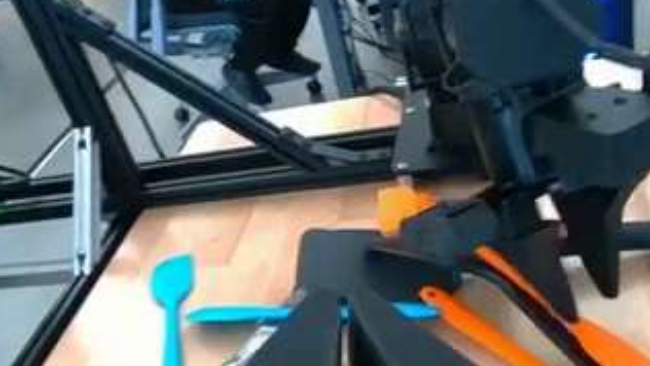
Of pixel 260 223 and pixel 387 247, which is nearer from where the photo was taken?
pixel 387 247

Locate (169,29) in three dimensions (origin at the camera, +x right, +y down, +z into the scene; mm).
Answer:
(-547, -536, 2330)

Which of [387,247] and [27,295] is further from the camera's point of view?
[27,295]

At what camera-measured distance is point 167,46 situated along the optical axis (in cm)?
235.9

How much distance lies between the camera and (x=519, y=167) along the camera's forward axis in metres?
0.363

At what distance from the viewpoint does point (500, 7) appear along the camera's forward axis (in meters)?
0.306

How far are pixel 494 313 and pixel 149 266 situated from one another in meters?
0.332

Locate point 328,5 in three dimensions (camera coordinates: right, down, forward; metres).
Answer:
(0.005, -0.497, 1.894)

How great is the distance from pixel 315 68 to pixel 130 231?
2.033 metres

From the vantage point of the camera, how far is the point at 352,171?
65.1cm

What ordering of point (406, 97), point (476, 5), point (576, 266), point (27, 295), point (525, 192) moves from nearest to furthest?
1. point (476, 5)
2. point (525, 192)
3. point (576, 266)
4. point (406, 97)
5. point (27, 295)

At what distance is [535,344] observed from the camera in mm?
436

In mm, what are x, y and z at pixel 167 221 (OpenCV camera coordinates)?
(-166, 40, 695)

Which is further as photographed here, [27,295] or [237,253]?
[27,295]

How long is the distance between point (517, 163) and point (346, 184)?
308 millimetres

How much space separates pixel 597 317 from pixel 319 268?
19.3cm

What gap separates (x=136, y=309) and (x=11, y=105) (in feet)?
11.944

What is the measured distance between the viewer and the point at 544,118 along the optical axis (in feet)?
1.141

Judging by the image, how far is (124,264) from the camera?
64.8 centimetres

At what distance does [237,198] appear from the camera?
2.284 feet

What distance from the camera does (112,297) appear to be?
0.606 metres

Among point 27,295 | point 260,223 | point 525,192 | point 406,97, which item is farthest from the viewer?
point 27,295

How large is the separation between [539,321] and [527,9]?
0.207 metres
